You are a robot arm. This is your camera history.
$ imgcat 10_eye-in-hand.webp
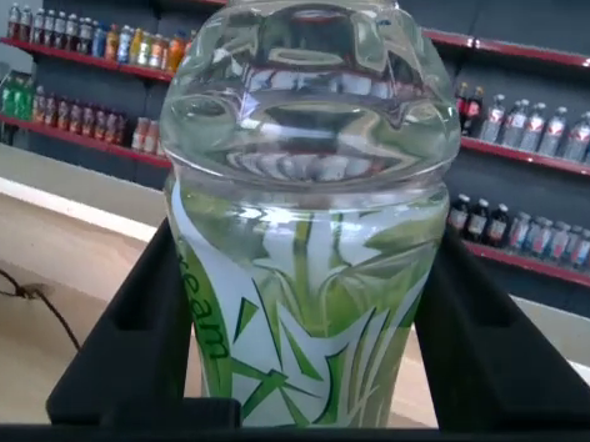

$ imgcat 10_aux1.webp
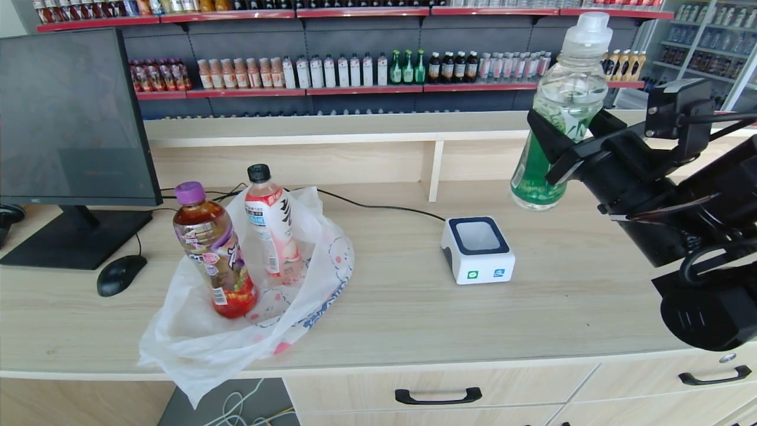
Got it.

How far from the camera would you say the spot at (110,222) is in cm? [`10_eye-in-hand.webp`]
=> 43
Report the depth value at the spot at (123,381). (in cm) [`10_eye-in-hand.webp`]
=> 7
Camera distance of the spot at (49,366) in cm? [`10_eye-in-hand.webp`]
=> 41
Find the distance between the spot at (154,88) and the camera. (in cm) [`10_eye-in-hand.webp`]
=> 205
